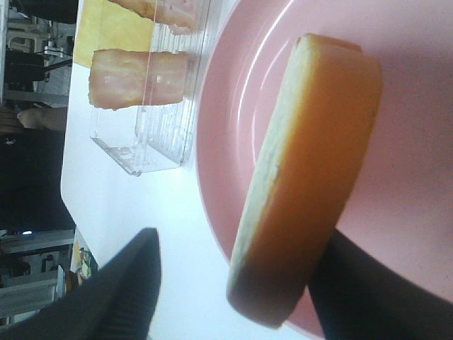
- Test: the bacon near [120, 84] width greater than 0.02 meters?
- yes
